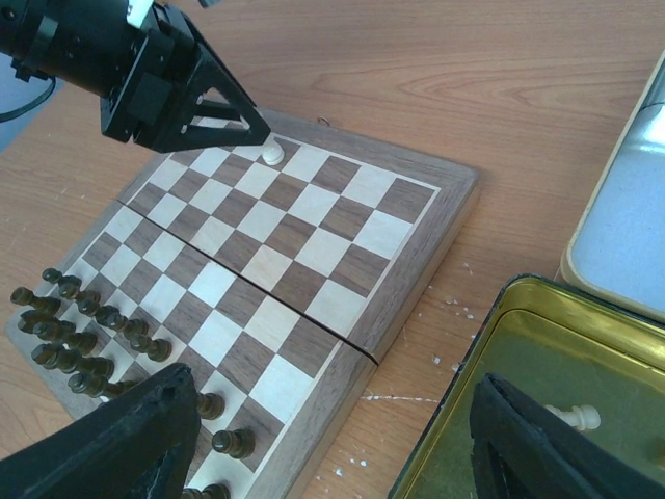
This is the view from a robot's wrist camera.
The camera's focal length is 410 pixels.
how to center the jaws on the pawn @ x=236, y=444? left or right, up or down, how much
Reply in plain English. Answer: For the TCP to aim directly at the pawn @ x=236, y=444, the required in-plane correction is 5.4 centimetres left and 12.1 centimetres down.
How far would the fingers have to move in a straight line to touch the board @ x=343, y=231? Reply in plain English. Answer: Measured at the fingertips, my distance to the board @ x=343, y=231 is 19.3 centimetres.
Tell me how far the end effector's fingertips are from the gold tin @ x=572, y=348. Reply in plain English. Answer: From the fingertips, the distance to the gold tin @ x=572, y=348 comes to 18.7 centimetres.
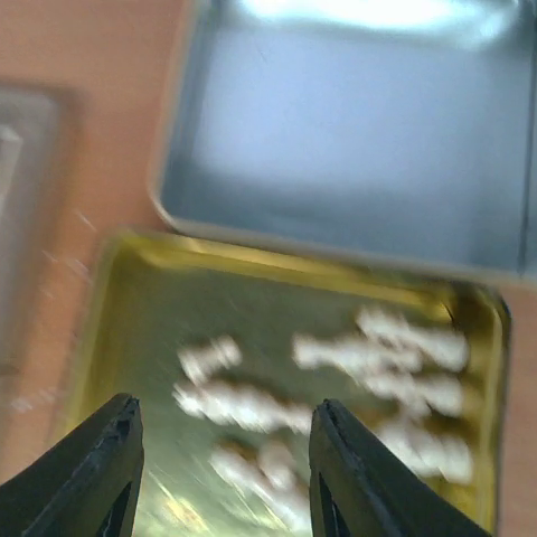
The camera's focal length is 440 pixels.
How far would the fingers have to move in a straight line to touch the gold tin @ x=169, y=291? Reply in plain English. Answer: Measured at the fingertips, my distance to the gold tin @ x=169, y=291 is 14.0 centimetres.
